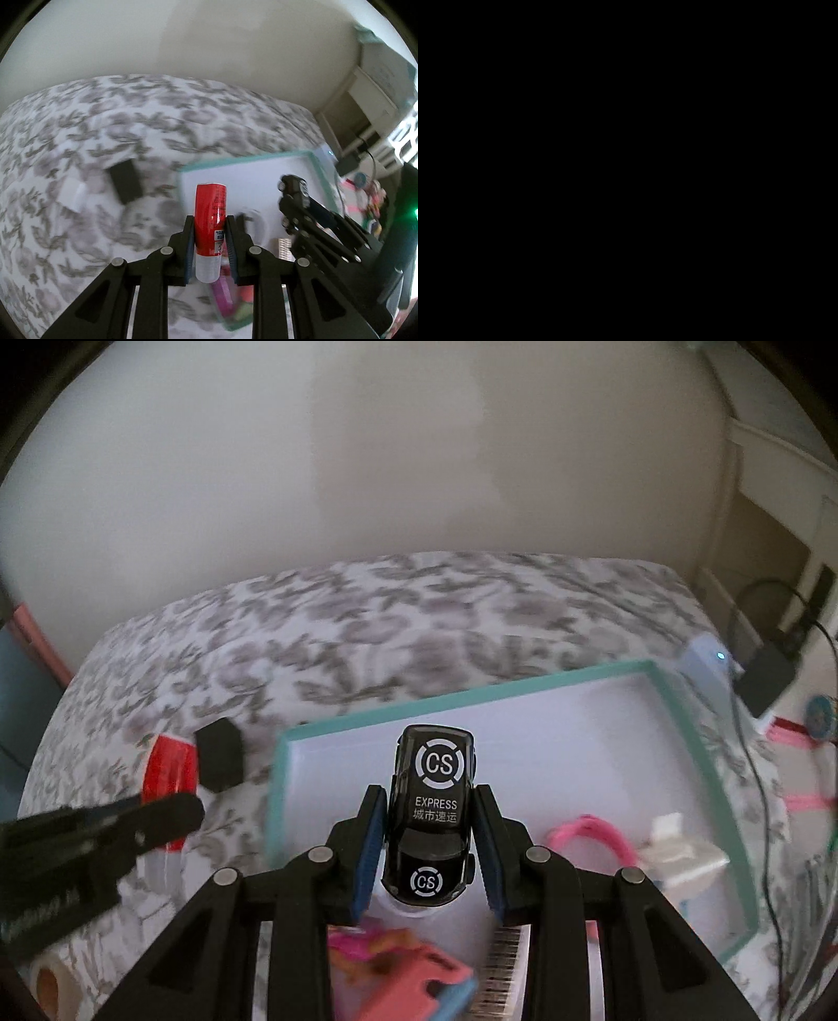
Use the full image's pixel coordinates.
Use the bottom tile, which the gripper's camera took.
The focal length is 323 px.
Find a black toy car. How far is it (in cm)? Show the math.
Position in the image: (432, 812)
Opposite edges: (388, 812), (469, 820)
Size in pixels = √((469 - 388)² + (820 - 812)²) = 81 px
Real size ≈ 2.7 cm
Depth = focal length × real size / size in pixels = 323 × 2.7 / 81 = 10.8 cm
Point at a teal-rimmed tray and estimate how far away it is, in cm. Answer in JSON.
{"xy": [697, 754], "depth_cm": 16.5}
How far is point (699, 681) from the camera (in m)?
0.215
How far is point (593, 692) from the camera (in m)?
0.223
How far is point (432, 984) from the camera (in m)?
0.118
